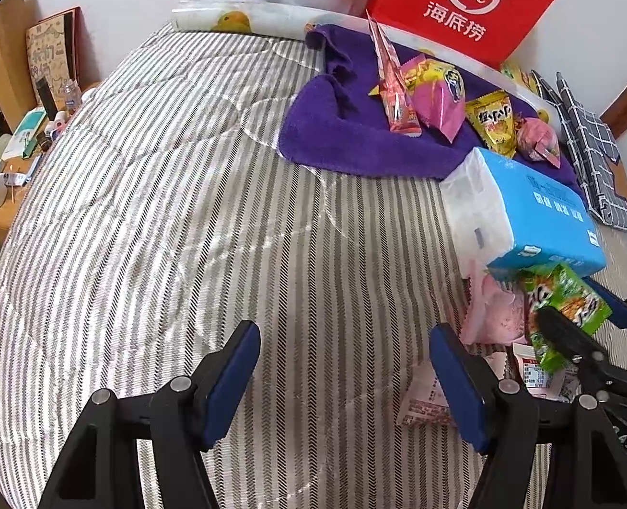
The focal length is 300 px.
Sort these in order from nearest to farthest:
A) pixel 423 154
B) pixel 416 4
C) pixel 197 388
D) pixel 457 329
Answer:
1. pixel 197 388
2. pixel 457 329
3. pixel 423 154
4. pixel 416 4

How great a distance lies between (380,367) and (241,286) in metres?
0.089

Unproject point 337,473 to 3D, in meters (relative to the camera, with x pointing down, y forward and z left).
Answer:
(0.114, 0.122, -0.009)

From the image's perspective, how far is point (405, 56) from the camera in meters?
0.294

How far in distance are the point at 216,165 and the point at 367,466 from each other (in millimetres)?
209

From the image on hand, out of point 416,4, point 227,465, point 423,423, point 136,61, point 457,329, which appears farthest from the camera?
point 416,4

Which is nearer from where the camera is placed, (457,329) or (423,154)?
(457,329)

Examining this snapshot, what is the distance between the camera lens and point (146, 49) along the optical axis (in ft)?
0.813

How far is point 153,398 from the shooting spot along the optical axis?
6.8 cm

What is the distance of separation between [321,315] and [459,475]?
137 mm

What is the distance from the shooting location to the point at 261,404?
0.132m

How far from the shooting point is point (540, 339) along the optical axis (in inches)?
5.61

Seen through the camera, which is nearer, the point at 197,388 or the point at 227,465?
the point at 197,388

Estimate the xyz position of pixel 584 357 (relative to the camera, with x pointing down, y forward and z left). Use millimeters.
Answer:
(57, 100, -142)

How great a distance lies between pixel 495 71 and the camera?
32.0 centimetres

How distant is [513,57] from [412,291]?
575 millimetres

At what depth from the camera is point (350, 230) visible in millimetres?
190

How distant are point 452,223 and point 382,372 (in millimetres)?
127

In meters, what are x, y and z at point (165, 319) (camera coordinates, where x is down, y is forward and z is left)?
(0.034, 0.140, 0.079)

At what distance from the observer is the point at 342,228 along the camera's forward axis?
0.189 metres

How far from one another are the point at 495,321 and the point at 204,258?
0.603 ft

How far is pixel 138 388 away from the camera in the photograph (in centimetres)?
12.1

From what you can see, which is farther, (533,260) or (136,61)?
(136,61)
